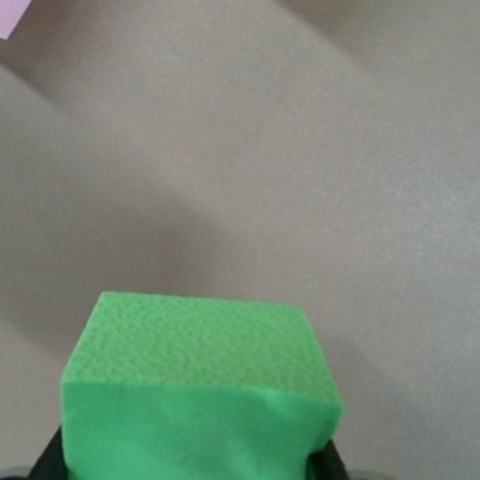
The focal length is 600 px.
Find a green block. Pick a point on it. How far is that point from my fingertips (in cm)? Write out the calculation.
Where the fingertips would meet: pixel (195, 461), depth ≈ 16.4 cm
Green block: pixel (202, 402), depth ≈ 12.4 cm
Forward = object depth - fingertip depth = 12.4 - 16.4 = -4.0 cm
Right of the fingertips ≈ 0.4 cm
Down from the fingertips ≈ -2.8 cm
Distance = √(forward² + right² + down²) = √((-4.0)² + 0.4² + (-2.8)²) = 4.9 cm
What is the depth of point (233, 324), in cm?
15.6
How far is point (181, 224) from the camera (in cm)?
24.0
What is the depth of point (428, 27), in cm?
22.2
